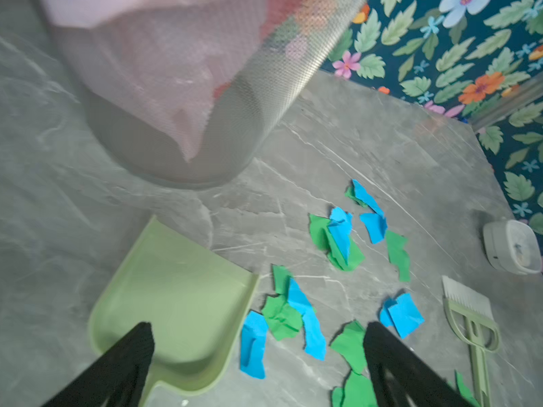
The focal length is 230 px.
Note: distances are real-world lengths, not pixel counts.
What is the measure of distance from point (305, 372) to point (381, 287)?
0.517 feet

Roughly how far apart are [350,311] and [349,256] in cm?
6.6

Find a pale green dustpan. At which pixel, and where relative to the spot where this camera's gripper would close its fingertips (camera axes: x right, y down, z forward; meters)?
[174,288], offset (-0.092, 0.028, 0.128)

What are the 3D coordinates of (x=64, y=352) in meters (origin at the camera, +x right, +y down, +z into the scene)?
(-0.167, 0.112, 0.173)

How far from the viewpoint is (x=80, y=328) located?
0.182 metres

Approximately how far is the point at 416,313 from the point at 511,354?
0.699ft

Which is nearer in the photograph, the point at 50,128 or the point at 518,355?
the point at 50,128

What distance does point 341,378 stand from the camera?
25.8 cm

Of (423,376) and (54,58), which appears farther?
(54,58)

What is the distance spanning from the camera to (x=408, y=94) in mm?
593

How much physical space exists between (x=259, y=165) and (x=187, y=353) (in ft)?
0.725

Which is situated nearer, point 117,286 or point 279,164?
point 117,286

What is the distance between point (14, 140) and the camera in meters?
0.211

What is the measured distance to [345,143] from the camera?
0.416 meters

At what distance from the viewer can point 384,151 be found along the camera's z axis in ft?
1.495

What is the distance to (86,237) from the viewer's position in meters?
0.207

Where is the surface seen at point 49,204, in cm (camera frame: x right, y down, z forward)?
(-21.0, 0.0, 20.5)

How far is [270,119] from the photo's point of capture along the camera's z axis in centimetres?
22.3
